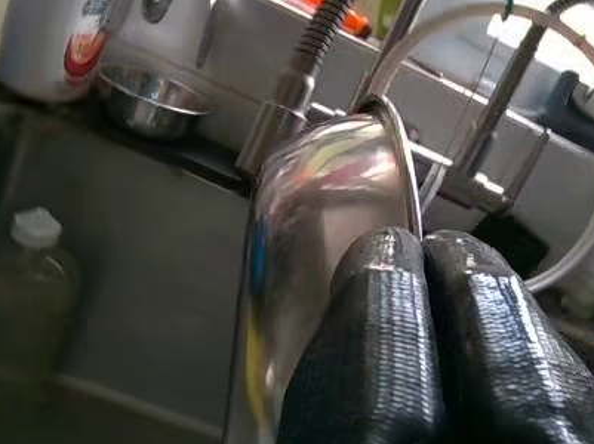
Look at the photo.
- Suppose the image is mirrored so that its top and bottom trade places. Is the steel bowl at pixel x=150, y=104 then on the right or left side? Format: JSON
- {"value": "left"}
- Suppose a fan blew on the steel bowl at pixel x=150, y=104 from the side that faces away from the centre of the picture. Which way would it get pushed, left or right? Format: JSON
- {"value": "right"}
